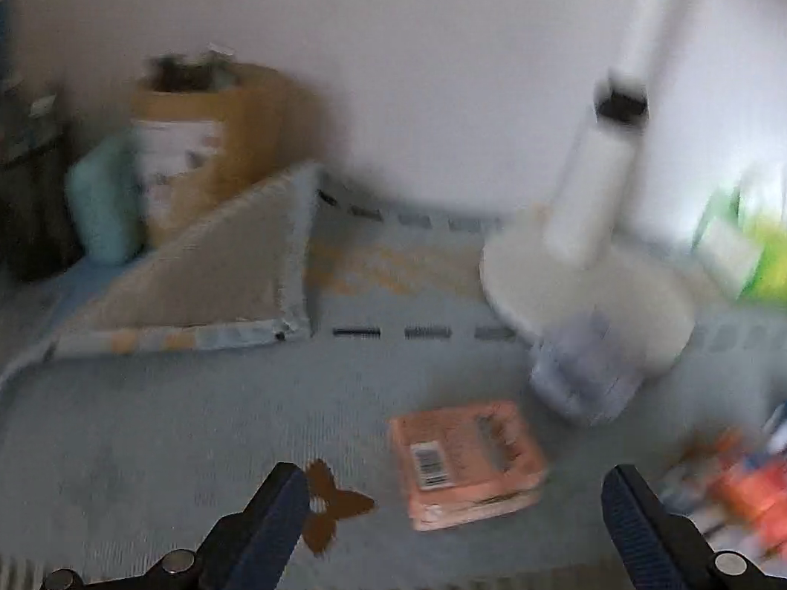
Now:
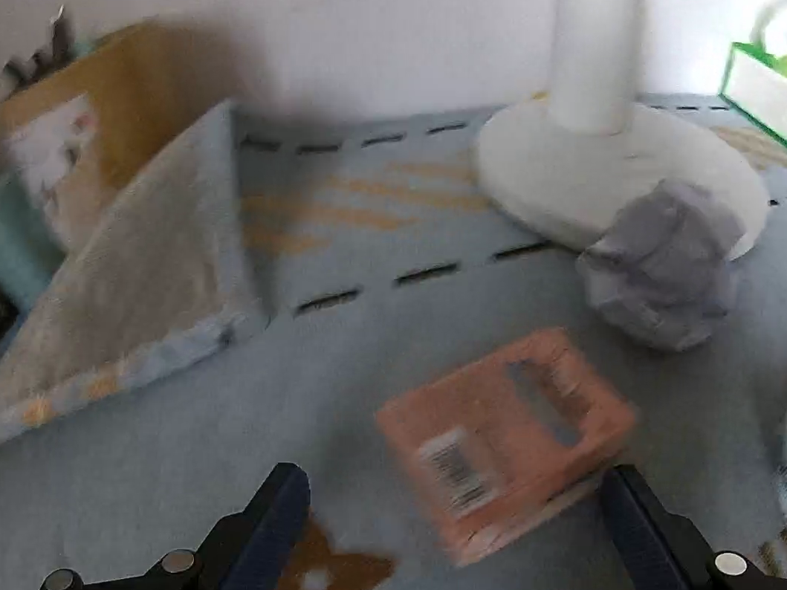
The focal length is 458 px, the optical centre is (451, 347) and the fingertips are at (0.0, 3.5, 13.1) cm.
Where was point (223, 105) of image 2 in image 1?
[316, 164]
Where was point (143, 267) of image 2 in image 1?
[231, 267]
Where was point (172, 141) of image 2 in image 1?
[274, 178]
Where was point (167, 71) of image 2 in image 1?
[277, 120]
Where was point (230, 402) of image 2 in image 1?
[274, 380]
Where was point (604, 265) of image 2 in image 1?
[545, 357]
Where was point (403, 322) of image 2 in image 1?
[406, 362]
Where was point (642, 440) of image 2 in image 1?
[550, 481]
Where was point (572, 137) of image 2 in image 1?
[554, 259]
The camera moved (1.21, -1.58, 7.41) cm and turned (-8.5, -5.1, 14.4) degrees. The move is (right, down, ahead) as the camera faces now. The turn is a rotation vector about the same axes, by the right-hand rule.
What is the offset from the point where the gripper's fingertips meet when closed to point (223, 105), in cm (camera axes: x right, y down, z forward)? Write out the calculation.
Same point in image 1: (316, 164)
Lens distortion: too large to triangulate
Estimated depth ≈ 16.5 cm
Right of the camera ≈ -10.2 cm
Down from the camera ≈ -10.8 cm
From the fingertips = (right, down, depth) − fingertips = (-10.2, -10.8, 16.5) − (0.0, 3.5, 13.1) = (-10.2, -14.3, 3.4) cm
Between the fingers? no
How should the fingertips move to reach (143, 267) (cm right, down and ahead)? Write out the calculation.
Same point in image 1: (231, 267)
Lens distortion: too large to triangulate
Estimated depth ≈ 14.3 cm
Right of the camera ≈ -11.7 cm
Down from the camera ≈ -3.0 cm
From the fingertips = (right, down, depth) − fingertips = (-11.7, -3.0, 14.3) − (0.0, 3.5, 13.1) = (-11.7, -6.5, 1.2) cm
Between the fingers? no
